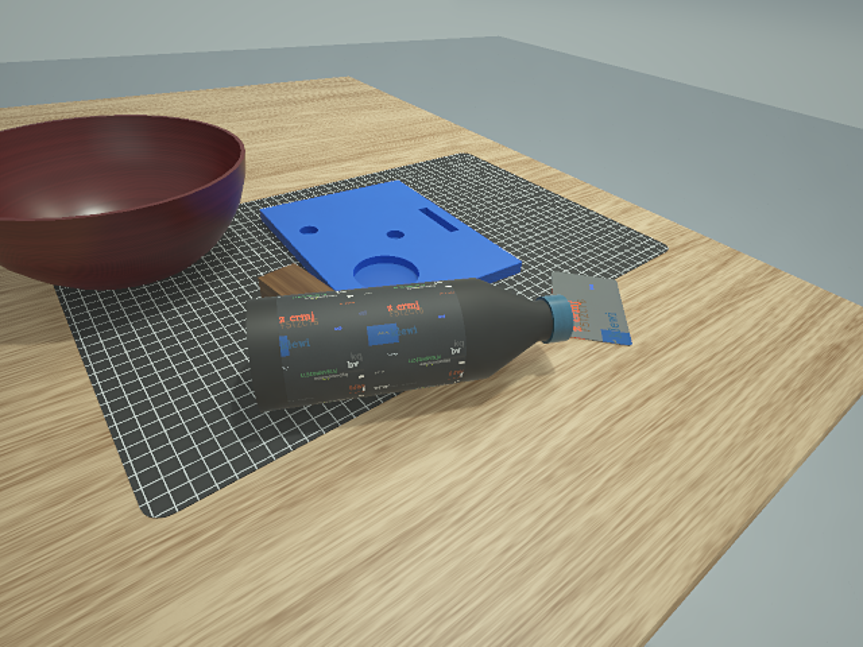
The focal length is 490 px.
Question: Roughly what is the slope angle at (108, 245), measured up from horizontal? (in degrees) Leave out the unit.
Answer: 72

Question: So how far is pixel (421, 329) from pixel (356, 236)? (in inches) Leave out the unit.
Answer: 7.4

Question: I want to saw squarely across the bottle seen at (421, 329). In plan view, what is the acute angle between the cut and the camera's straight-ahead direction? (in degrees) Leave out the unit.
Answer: 15

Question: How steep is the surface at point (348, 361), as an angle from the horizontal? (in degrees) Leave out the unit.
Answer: 66

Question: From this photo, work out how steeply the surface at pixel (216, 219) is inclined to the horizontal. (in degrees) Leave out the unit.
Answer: 70

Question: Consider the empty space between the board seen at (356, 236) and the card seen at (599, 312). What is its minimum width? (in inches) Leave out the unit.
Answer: 1.0

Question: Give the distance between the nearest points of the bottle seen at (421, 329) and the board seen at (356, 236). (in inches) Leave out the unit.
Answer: 0.8

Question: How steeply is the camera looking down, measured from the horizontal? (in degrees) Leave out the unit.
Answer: 38

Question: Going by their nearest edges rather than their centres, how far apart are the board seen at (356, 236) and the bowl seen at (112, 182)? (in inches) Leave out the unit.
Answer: 1.4

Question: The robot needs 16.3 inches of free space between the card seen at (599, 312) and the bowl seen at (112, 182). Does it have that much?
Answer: No.

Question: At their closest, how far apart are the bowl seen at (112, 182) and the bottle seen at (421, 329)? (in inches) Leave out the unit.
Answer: 3.2

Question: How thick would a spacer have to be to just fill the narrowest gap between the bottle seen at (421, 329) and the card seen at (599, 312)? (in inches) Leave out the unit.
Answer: 1.0

